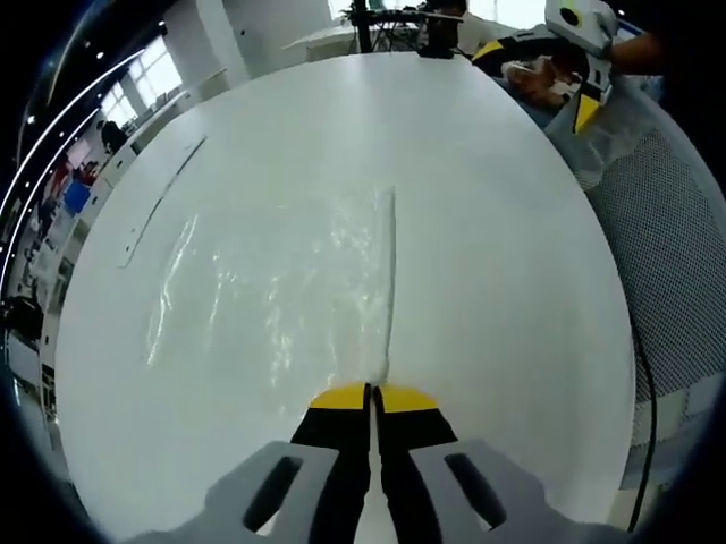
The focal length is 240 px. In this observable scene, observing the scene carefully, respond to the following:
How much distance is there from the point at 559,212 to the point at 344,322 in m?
0.214

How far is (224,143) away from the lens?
310 mm

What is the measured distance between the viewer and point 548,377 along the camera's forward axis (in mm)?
114

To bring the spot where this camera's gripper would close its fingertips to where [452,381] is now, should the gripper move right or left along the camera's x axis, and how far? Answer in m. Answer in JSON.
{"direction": "right", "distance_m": 0.051}

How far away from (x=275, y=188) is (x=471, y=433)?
0.863ft

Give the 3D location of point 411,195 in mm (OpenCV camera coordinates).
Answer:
(34, -65, 193)

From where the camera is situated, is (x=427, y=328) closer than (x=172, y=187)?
Yes

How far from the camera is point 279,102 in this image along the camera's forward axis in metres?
0.356

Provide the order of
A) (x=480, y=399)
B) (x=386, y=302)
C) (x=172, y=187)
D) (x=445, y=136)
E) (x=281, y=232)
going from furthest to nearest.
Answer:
(x=172, y=187) → (x=445, y=136) → (x=281, y=232) → (x=386, y=302) → (x=480, y=399)

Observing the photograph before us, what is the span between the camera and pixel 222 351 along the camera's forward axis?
0.492ft

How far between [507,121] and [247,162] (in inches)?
14.01

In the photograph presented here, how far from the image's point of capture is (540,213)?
17.0 centimetres

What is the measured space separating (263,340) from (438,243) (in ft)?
0.465

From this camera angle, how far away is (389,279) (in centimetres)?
16.1

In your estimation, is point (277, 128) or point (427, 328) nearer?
point (427, 328)

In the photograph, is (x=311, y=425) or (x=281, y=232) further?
(x=281, y=232)

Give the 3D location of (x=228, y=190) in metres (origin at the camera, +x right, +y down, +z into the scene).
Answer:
(-0.166, -0.097, 0.236)

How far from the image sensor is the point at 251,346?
15.0 cm

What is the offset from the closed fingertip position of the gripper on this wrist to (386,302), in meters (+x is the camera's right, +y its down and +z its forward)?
(0.013, -0.032, 0.030)

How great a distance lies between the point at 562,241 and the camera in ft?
0.510

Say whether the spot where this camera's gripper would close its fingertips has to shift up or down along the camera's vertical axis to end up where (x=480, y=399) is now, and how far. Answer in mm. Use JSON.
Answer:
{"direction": "down", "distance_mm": 24}

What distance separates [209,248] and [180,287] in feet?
0.162

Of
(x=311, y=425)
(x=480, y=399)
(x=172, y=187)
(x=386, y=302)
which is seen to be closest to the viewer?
(x=311, y=425)

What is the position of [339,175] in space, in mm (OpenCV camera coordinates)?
(-29, -94, 216)

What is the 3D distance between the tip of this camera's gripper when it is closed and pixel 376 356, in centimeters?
1.6

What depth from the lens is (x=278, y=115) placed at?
32.1 centimetres

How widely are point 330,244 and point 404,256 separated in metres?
0.056
